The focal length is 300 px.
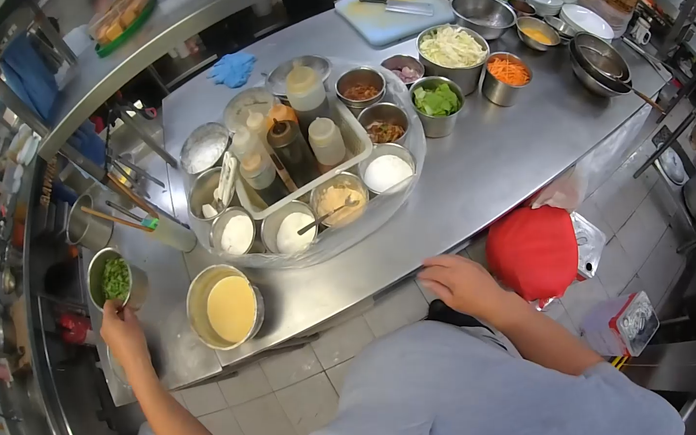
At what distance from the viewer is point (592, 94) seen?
71.7 centimetres

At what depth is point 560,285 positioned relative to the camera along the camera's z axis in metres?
0.882

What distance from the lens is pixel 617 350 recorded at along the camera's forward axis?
2.992ft

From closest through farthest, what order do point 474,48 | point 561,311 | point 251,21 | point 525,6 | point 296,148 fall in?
point 296,148 < point 474,48 < point 525,6 < point 561,311 < point 251,21

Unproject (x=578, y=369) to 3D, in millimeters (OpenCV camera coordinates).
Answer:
(310, 217, 282)

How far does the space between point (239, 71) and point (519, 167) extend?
0.960 m

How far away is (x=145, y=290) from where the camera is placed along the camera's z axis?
492 millimetres

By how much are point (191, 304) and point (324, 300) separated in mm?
299

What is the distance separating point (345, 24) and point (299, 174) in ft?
2.314

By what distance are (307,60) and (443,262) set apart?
2.025ft

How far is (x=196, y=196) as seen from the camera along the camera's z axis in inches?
28.54

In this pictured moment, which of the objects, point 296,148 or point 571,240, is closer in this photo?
point 296,148

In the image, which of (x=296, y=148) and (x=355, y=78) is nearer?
(x=296, y=148)

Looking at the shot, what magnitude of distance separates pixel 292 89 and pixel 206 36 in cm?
201.5

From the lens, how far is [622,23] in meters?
0.744

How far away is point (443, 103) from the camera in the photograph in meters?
0.630

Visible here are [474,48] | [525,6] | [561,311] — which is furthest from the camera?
[561,311]

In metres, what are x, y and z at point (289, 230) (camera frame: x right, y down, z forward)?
(-0.133, 0.030, 0.677)

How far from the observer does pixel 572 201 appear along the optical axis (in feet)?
3.025

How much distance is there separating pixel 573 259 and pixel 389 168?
2.862 ft

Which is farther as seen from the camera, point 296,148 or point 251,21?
point 251,21

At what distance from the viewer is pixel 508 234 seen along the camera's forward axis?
3.243 feet

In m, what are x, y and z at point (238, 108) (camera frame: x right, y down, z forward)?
(-0.327, -0.314, 0.801)
